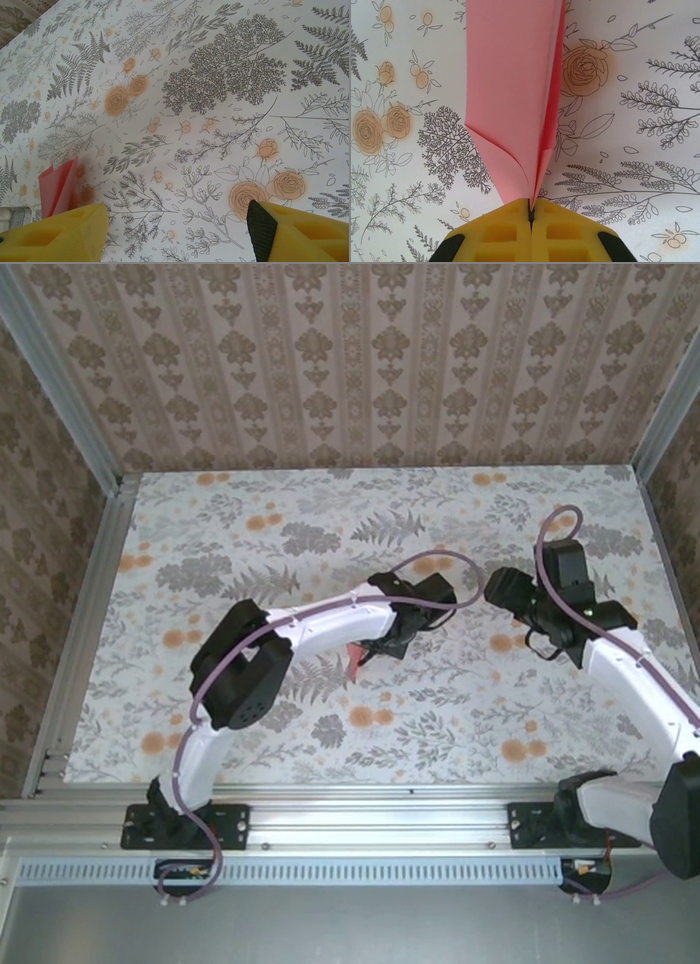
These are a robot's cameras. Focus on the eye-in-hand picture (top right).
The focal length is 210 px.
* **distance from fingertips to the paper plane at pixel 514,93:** 61 mm
